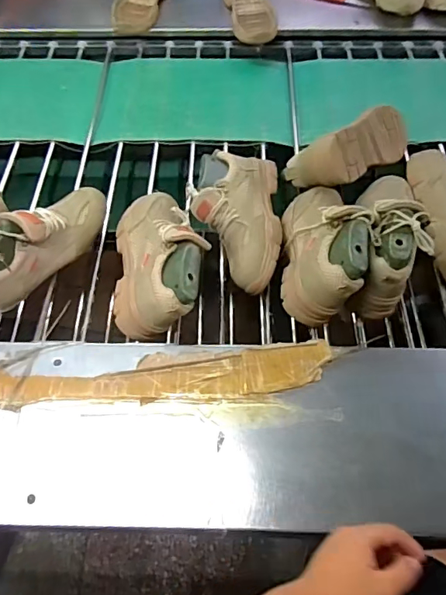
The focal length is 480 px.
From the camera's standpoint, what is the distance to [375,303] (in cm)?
73.8

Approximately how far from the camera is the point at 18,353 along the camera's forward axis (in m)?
0.683

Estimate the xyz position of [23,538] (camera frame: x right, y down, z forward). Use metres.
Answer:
(-0.528, 0.637, 1.249)

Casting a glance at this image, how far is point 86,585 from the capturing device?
3.918 ft

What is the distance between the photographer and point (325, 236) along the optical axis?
28.67 inches

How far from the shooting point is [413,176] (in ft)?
2.920

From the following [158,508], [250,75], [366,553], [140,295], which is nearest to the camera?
[366,553]

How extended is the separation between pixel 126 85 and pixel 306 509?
964mm

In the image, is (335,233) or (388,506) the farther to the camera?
(335,233)

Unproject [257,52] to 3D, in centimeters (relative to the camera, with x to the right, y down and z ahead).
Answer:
(8.5, -60.6, 119.2)

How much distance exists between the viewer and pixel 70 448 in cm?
60.4

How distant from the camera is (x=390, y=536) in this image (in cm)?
47.8

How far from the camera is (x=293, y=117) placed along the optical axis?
1.036 m

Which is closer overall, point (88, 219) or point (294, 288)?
point (294, 288)

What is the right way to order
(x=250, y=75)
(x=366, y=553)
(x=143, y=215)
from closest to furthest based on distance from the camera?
(x=366, y=553)
(x=143, y=215)
(x=250, y=75)

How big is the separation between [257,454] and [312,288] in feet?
0.792

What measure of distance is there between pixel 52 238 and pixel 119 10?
2.461 feet

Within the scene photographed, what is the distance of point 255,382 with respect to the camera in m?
0.654

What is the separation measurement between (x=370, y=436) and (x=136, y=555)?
0.869 metres

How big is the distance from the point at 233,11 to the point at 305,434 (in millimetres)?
1057

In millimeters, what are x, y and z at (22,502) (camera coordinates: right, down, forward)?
(-243, 249, 573)

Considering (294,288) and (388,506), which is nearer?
(388,506)

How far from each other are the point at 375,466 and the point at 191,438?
0.751 ft
